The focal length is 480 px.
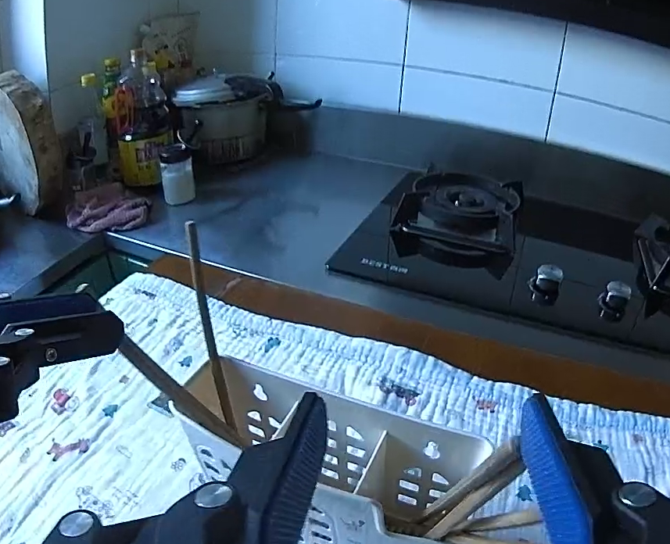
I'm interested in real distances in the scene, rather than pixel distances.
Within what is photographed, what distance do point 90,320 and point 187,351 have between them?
0.36 metres

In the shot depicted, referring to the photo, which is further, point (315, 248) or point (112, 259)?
point (112, 259)

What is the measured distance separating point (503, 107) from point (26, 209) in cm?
103.1

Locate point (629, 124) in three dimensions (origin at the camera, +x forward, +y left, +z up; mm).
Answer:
(819, -590, 312)

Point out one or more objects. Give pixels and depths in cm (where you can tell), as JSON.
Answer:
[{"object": "white slotted utensil caddy", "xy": [375, 542], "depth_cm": 25.7}, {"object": "black gas hob", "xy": [547, 260]}]

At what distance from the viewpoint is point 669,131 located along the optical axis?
30.78 inches

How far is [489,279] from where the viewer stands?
69.3cm

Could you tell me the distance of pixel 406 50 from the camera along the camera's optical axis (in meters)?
0.96

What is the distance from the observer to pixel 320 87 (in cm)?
109.4

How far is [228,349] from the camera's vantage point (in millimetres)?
544

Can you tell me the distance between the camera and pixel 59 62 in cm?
87.0

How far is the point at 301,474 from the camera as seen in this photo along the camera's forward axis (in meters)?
0.09

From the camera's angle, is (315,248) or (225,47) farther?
(225,47)

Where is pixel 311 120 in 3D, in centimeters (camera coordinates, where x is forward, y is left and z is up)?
(111.7, 6.4, 36.0)

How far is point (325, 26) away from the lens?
3.314ft

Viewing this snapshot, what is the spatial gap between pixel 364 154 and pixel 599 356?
72.1 cm

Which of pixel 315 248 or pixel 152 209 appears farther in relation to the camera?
pixel 152 209

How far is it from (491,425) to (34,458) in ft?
1.54
